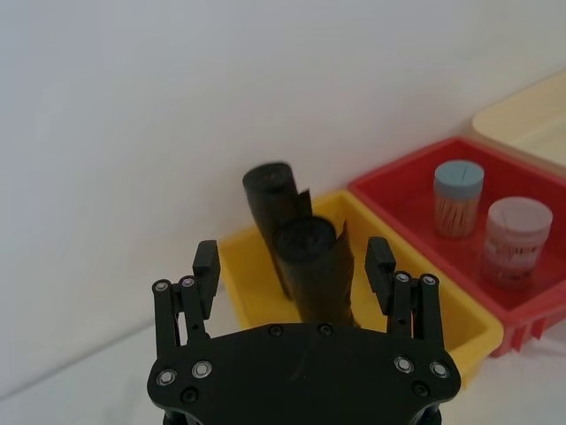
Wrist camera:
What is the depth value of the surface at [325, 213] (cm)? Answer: 43.2
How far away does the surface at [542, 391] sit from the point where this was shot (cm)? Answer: 27.9
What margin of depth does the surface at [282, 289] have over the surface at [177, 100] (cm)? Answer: 9.7
